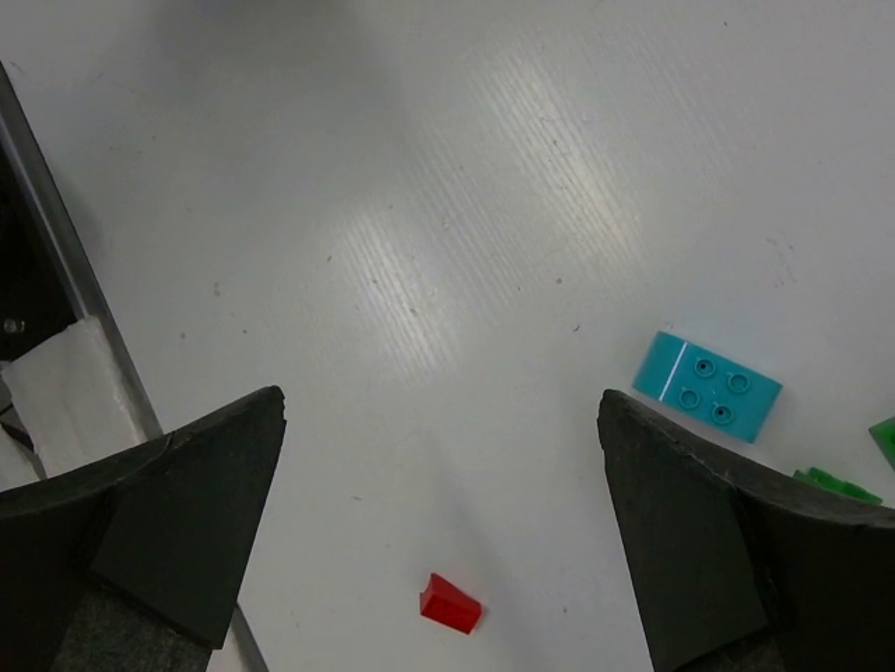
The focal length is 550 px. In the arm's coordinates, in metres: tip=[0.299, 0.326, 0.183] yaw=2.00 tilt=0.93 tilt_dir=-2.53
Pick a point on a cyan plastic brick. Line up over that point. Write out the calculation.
Cyan plastic brick: at (681, 374)
Spot straight below the gripper: (524, 375)
Error right in the picture ~ 0.080 m
Error up in the picture ~ 0.003 m
Picture right, in the arm's axes = (cos(yaw), sin(yaw)) = (cos(2.00), sin(2.00)) = (-0.416, 0.909)
Picture up, in the arm's axes = (-sin(yaw), cos(yaw)) = (-0.909, -0.416)
Move = error right * picture right + error up * picture up = 0.080 * (-0.416, 0.909) + 0.003 * (-0.909, -0.416) = (-0.036, 0.071) m
Goal = tip + move = (0.299, 0.326) + (-0.036, 0.071) = (0.263, 0.397) m
Distance to move = sqrt((-0.036)**2 + 0.071**2) = 0.080 m
Lined up already (within 0.02 m)? 0.080 >= 0.02, so no
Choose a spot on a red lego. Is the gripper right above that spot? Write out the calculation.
Red lego: at (445, 602)
Spot straight below the gripper: (524, 375)
Error right in the picture ~ -0.043 m
Error up in the picture ~ -0.128 m
Picture right, in the arm's axes = (cos(yaw), sin(yaw)) = (cos(2.00), sin(2.00)) = (-0.416, 0.909)
Picture up, in the arm's axes = (-sin(yaw), cos(yaw)) = (-0.909, -0.416)
Move = error right * picture right + error up * picture up = -0.043 * (-0.416, 0.909) + (-0.128) * (-0.909, -0.416) = (0.134, 0.014) m
Goal = tip + move = (0.299, 0.326) + (0.134, 0.014) = (0.433, 0.340) m
Distance to move = sqrt(0.134**2 + 0.014**2) = 0.135 m
Lined up (within 0.02 m)? 0.135 >= 0.02, so no
